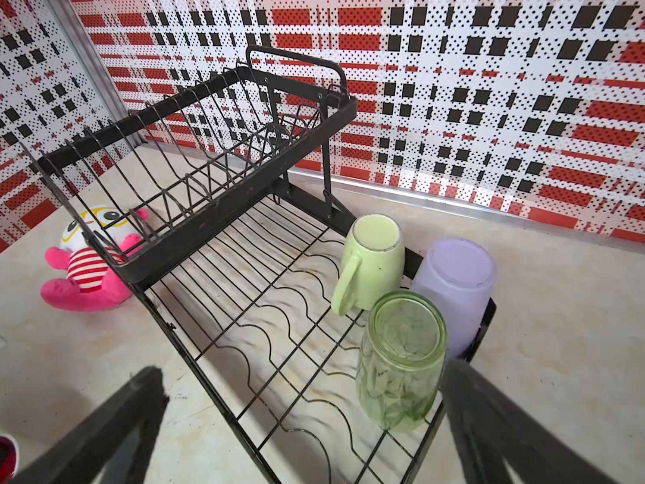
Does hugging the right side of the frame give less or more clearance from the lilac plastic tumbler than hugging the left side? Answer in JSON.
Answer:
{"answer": "less"}
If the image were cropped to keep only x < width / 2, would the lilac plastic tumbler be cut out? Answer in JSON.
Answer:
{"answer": "yes"}
